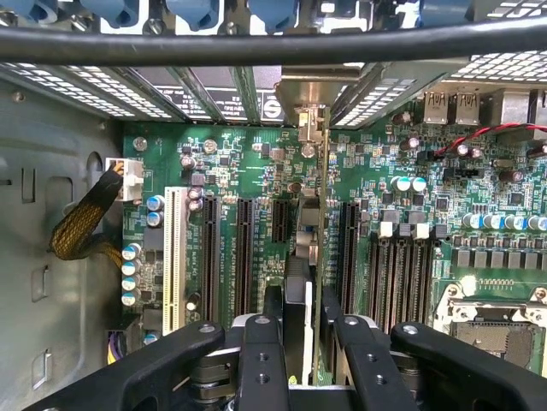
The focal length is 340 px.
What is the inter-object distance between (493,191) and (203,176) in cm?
17.6

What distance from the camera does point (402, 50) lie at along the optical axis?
7.2 cm

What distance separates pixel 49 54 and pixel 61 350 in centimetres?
14.5

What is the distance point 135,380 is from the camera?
0.078 meters

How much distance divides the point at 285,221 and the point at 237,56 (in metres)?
0.131

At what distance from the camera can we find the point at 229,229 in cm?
20.3

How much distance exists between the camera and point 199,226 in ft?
0.661

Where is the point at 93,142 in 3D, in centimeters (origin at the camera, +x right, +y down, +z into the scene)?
(-9.7, -3.6, 18.1)

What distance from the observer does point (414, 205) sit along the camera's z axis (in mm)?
203

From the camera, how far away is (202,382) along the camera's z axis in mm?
96

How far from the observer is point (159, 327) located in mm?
200

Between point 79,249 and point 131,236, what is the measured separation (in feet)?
0.204

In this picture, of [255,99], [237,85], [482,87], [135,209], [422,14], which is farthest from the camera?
[135,209]

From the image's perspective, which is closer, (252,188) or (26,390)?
(26,390)

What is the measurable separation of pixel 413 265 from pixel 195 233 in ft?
0.432

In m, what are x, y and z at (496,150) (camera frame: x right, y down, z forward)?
(0.135, -0.036, 0.201)

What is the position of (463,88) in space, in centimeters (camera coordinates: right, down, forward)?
(9.9, -6.3, 17.3)

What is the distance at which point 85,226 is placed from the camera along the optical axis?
137mm

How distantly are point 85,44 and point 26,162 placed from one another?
0.085m

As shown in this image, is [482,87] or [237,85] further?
[482,87]

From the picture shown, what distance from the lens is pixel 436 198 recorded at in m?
0.203

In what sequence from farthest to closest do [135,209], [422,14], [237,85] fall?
[135,209], [237,85], [422,14]

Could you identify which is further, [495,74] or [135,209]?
[135,209]
